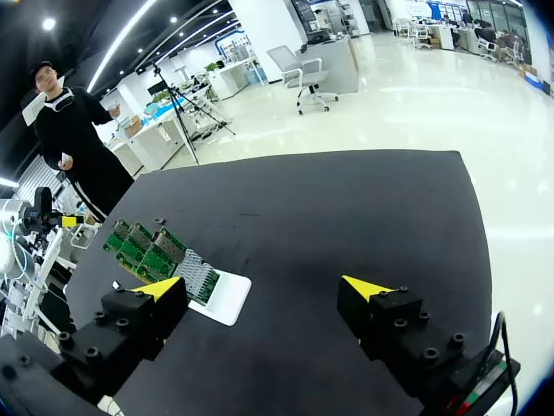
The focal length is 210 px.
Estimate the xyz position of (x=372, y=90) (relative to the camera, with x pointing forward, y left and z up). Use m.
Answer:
(2.294, -1.284, 1.556)

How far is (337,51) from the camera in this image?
200.1 centimetres

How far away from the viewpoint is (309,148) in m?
1.887

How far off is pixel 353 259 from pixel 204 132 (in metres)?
3.410

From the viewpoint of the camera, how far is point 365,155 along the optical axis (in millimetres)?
385

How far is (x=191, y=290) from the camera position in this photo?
247 mm

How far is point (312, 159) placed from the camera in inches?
17.39

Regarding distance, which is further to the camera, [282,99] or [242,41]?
[242,41]

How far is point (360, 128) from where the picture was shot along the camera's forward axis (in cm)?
181.1

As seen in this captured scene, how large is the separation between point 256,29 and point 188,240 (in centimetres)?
435.4

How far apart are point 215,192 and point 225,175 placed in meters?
0.062

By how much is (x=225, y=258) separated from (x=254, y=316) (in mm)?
124

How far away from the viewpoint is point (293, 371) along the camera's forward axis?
0.636 ft

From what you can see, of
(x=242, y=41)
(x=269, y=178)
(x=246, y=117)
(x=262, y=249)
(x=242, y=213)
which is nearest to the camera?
(x=262, y=249)

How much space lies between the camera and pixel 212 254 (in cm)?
37.1

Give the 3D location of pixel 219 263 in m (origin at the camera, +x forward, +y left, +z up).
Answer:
(0.352, 0.100, -0.097)

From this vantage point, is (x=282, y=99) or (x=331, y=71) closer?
(x=331, y=71)

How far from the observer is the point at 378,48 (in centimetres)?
352.2

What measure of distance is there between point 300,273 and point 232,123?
3.257 metres

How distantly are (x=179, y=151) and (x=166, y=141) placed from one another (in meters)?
0.293

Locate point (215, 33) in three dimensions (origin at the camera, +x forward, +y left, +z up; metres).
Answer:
(4.100, 1.618, 4.751)

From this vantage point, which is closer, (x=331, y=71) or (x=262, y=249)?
(x=262, y=249)

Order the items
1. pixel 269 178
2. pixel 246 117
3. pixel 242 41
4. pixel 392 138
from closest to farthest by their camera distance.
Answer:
pixel 269 178 → pixel 392 138 → pixel 246 117 → pixel 242 41
